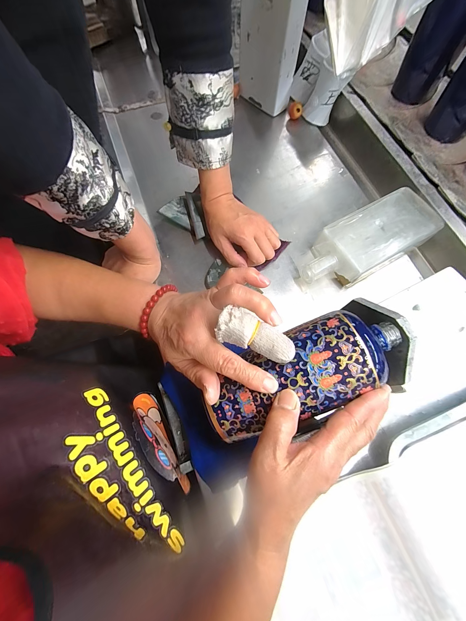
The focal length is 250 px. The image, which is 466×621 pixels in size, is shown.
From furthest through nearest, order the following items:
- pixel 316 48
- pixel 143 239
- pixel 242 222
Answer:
pixel 316 48 > pixel 242 222 > pixel 143 239

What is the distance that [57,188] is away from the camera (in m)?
0.205

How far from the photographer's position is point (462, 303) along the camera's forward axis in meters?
0.330

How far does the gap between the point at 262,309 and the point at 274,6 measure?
0.505 metres

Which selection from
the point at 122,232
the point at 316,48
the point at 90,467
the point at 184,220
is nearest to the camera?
the point at 90,467

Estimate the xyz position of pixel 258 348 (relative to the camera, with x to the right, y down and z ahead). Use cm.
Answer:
(2.0, 2.9, 19.3)

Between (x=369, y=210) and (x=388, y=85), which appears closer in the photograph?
(x=369, y=210)

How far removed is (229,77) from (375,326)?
0.329 meters

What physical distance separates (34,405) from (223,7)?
405mm

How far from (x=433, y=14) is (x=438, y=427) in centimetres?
63.1

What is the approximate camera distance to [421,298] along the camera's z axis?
33.0 centimetres

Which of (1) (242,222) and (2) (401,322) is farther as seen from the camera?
(1) (242,222)

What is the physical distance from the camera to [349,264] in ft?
1.153

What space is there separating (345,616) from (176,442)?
245 millimetres

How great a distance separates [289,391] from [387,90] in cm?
65.2

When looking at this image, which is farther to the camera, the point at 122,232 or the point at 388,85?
the point at 388,85

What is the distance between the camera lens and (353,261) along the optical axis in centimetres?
34.8

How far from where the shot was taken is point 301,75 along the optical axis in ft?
1.594

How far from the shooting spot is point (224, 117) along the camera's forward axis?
0.311 metres

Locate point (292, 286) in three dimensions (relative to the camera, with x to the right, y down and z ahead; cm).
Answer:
(9.4, -3.9, 39.5)

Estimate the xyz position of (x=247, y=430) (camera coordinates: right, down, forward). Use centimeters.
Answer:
(1.3, 10.8, 22.2)

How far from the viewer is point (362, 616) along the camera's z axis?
254 millimetres

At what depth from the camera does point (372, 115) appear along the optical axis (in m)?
0.466
